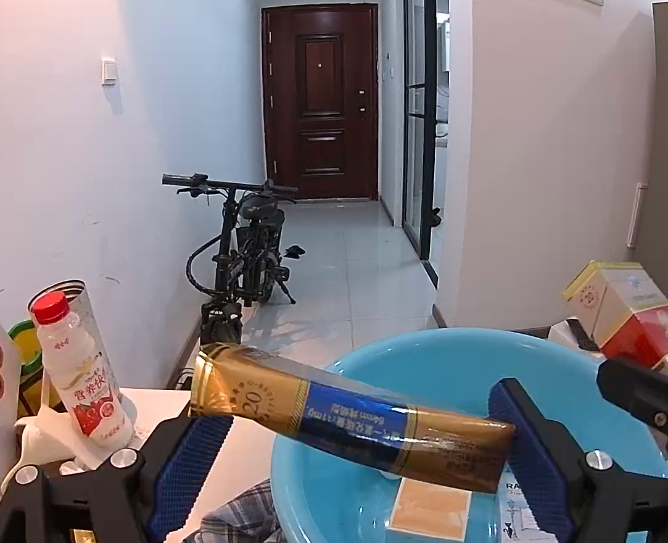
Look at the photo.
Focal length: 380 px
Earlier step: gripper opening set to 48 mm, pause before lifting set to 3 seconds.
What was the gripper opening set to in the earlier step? The gripper opening was set to 48 mm.
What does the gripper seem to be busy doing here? It seems to be moving a crumpled pack into or out of a basin.
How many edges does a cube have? A cube has 12 edges.
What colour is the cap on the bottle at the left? The bottle's cap is red.
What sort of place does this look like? A home with a tiled hallway
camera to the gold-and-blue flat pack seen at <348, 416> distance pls Approximately 0.09m.
